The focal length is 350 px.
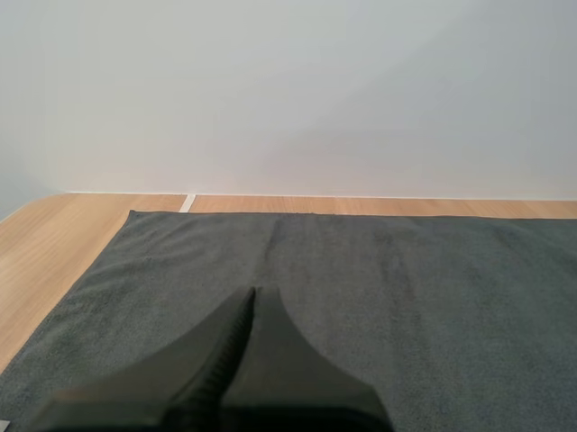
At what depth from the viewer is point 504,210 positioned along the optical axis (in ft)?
1.534

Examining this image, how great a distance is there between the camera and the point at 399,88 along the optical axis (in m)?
0.419

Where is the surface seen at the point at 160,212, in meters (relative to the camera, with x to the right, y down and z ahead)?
(-0.170, -0.001, 0.444)

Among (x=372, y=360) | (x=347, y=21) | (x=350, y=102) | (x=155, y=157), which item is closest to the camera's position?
(x=372, y=360)

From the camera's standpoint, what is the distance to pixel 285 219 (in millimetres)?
435

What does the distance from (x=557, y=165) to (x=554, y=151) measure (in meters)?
0.023

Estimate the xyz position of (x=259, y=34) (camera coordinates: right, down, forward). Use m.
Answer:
(-0.039, -0.201, 0.391)

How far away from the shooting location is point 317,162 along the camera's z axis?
0.470 metres

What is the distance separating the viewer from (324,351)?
263mm

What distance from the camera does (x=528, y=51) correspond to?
1.297 feet

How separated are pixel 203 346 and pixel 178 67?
1.332 ft

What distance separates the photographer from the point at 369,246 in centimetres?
38.6

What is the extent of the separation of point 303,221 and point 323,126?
0.124 meters

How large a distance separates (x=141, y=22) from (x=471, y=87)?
1.274ft

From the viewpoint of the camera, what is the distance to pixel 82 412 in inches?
1.82

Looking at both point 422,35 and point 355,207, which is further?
point 355,207

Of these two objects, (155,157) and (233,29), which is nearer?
(233,29)

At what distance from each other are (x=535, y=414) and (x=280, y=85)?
1.264 ft

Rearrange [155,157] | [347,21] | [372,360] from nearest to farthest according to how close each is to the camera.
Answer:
1. [372,360]
2. [347,21]
3. [155,157]

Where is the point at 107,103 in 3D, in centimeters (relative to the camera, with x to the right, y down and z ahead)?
(-23.2, -13.7, 43.2)

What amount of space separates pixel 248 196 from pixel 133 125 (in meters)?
0.173

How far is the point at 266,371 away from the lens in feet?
0.209
